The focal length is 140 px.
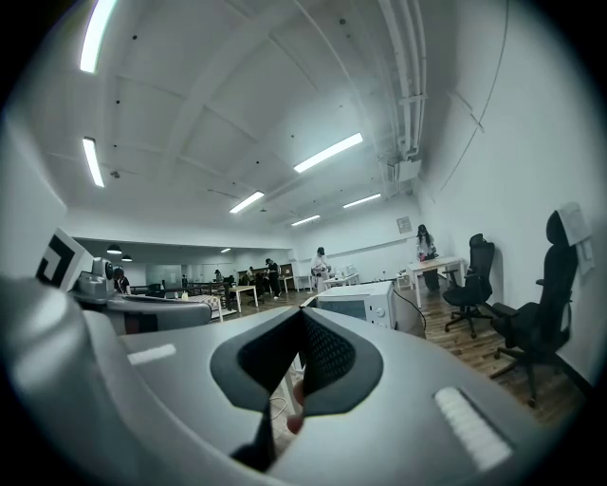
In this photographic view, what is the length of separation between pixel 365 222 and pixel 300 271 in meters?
3.539

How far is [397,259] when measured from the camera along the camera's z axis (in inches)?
178.47

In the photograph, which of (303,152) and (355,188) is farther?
(355,188)

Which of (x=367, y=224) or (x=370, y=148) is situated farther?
(x=367, y=224)

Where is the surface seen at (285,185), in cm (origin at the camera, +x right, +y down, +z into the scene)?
(-52.4, -144.4, 374.9)

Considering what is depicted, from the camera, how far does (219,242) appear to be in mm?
4267

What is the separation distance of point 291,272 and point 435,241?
5.541 metres

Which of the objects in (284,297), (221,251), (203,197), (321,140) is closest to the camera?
(321,140)

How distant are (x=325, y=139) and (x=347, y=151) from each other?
57.0 centimetres

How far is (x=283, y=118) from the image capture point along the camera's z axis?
6.617 ft

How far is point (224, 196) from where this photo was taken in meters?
3.950

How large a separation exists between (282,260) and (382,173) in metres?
5.193

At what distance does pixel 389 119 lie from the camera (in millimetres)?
2036

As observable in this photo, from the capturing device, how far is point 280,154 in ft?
9.318

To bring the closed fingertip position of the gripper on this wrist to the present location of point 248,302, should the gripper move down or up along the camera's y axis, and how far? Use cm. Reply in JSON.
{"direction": "down", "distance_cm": 247.3}

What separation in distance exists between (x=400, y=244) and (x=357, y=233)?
5.429 ft

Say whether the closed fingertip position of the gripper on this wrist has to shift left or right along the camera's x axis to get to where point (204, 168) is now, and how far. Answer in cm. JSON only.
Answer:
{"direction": "left", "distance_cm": 224.3}

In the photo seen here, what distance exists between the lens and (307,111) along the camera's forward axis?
76.48 inches

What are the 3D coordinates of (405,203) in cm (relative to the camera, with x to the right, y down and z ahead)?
(364.9, -126.2, 447.3)

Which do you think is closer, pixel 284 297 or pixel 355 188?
pixel 355 188

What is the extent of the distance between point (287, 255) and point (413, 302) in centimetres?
577.2

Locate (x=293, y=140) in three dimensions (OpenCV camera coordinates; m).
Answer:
(-0.215, -1.959, 2.550)

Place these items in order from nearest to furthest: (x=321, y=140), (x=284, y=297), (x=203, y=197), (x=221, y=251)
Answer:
(x=321, y=140)
(x=203, y=197)
(x=284, y=297)
(x=221, y=251)

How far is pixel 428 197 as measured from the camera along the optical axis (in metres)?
3.027

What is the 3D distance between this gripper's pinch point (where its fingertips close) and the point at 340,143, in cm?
228.4

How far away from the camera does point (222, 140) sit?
2179 millimetres

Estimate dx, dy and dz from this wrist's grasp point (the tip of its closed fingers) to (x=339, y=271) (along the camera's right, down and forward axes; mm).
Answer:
(813, 698, 3117)
